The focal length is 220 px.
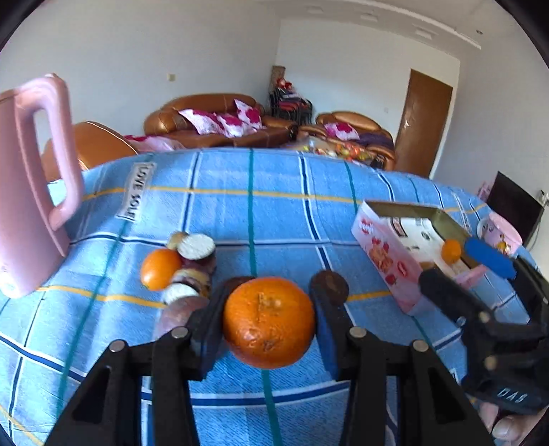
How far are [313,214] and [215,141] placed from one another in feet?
5.80

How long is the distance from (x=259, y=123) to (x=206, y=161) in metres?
2.82

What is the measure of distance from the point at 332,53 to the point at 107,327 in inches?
181.41

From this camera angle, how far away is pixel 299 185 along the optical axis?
0.997 ft

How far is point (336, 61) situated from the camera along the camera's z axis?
314.8 centimetres

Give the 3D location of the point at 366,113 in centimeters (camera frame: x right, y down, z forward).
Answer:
(170.5, -205.7, 342.5)

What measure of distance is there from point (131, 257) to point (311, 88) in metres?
4.37

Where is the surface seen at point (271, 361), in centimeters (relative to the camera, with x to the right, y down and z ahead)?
(-0.1, 5.8, 7.9)

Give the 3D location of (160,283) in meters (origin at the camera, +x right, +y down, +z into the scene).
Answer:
(-0.093, 0.049, 0.156)

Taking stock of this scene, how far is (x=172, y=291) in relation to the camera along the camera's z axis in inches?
5.46

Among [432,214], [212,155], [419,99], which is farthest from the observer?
[419,99]

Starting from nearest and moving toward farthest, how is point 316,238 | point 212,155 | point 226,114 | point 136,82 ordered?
point 316,238 < point 212,155 < point 136,82 < point 226,114

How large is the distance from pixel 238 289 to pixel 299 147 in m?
1.89

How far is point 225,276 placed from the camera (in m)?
0.20

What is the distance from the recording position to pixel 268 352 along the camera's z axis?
0.256 ft

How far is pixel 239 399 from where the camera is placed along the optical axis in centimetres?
10.4

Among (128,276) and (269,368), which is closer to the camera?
(269,368)

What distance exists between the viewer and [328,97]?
139.56 inches

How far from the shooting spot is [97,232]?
19.9cm

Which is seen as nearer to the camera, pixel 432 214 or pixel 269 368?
pixel 269 368

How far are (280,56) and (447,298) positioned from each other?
4.78 meters

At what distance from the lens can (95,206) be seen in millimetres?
224
